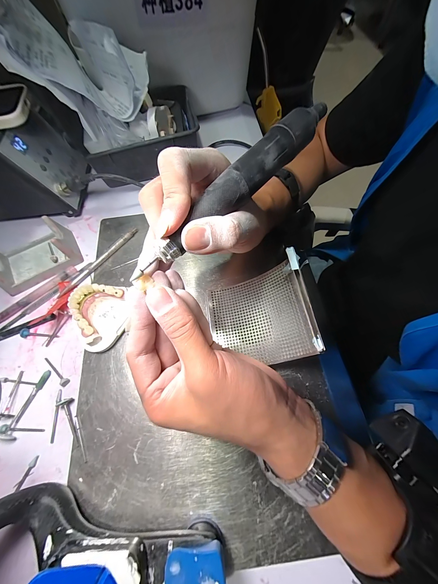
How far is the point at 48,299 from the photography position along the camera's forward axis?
0.932 ft

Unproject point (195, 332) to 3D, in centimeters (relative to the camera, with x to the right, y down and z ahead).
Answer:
(-1.5, 2.5, 13.5)

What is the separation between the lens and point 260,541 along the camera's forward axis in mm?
181

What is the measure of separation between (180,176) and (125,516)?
0.282 meters

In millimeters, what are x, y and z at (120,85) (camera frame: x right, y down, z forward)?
(-134, -283, 295)

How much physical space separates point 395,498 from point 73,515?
0.809 ft

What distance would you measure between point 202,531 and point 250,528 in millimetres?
42

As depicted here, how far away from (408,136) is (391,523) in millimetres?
312

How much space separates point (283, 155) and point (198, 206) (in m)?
0.073

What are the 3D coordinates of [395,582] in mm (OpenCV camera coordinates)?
(101, 167, 123)

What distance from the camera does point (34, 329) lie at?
263mm

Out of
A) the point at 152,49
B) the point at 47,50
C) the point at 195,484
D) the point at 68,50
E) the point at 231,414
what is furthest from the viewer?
the point at 152,49

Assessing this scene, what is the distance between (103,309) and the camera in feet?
0.855

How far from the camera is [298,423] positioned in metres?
0.135

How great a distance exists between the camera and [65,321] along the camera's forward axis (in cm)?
26.7

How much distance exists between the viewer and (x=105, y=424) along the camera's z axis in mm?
221

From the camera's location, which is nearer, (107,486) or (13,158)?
(107,486)

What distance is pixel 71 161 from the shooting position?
0.337 m

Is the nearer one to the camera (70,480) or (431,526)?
(431,526)

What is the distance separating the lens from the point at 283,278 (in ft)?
0.750

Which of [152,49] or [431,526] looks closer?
[431,526]

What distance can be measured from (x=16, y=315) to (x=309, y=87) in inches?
47.62

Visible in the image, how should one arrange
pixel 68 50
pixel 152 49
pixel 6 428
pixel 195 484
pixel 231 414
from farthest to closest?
1. pixel 152 49
2. pixel 68 50
3. pixel 6 428
4. pixel 195 484
5. pixel 231 414
